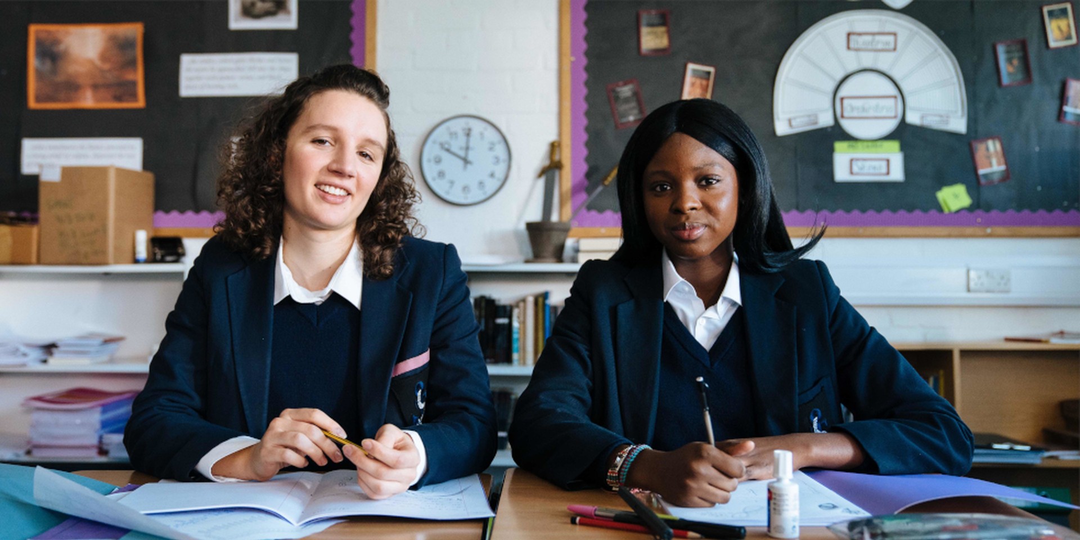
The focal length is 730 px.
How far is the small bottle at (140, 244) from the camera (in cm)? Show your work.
Opposite edges: (140, 229), (140, 263)
Physical size ≈ 14.1 cm
Size in the image = 263 − 229 = 34 px
Distance = focal length × physical size / size in the image = 730 × 14.1 / 34 = 302.7 cm
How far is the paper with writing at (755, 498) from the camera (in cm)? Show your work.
Opposite edges: (664, 508), (864, 509)
Physical size ≈ 23.5 cm
Size in the image = √((864 − 664)² + (509 − 508)²) = 200 px
Distance = focal length × physical size / size in the image = 730 × 23.5 / 200 = 85.8 cm
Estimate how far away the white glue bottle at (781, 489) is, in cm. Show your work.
Opposite edges: (783, 449), (783, 539)
Physical size ≈ 9.5 cm
Size in the image = 539 − 449 = 90 px
Distance = focal length × physical size / size in the image = 730 × 9.5 / 90 = 77.1 cm
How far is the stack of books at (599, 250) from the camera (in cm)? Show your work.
Opposite edges: (577, 245), (620, 244)
Physical size ≈ 18.1 cm
Size in the image = √((620 − 577)² + (245 − 244)²) = 43 px
Distance = focal length × physical size / size in the image = 730 × 18.1 / 43 = 307.3 cm
